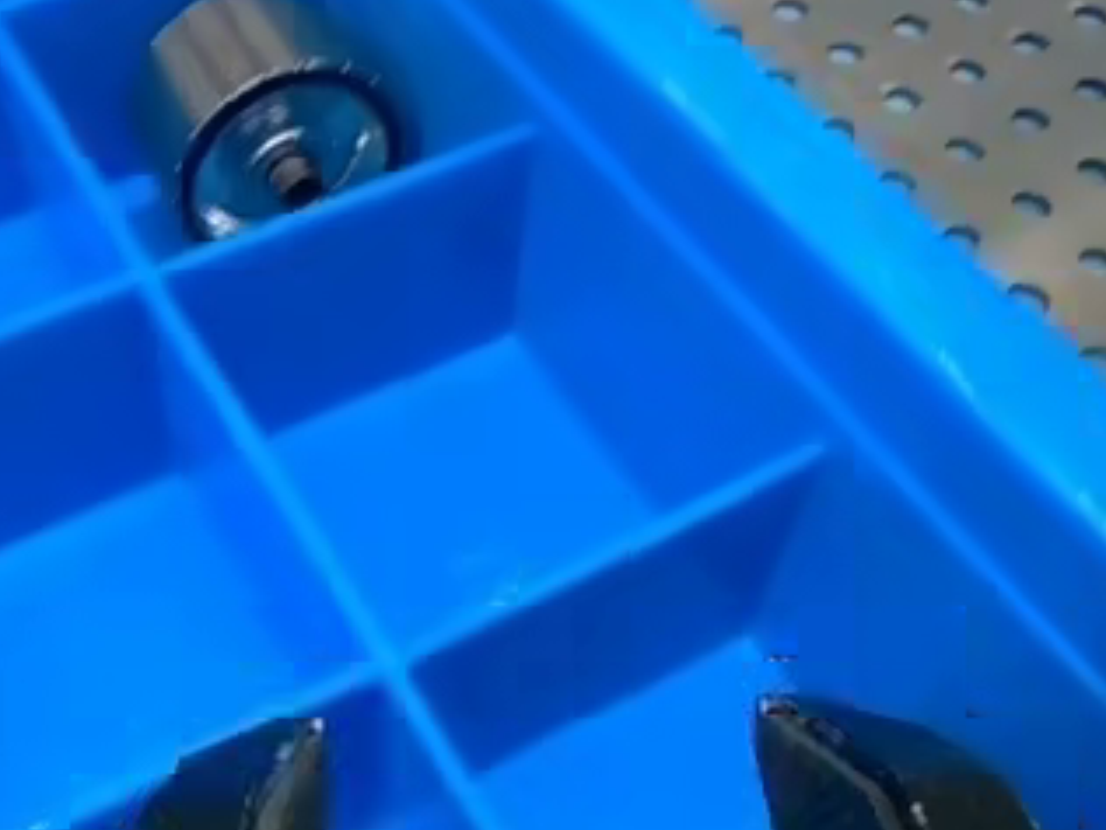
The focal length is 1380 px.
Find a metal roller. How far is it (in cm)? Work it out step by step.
Location: (271, 113)
Edge pixels: (152, 146), (364, 55)
Size in the image = √((364 − 152)² + (146 − 55)²) = 231 px
Physical size ≈ 3.1 cm
Distance from the camera = focal length × physical size ÷ size in the image = 1380 × 3.1 ÷ 231 = 18.5 cm
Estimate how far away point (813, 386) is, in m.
0.137
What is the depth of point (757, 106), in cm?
14.3
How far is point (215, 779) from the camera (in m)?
0.094
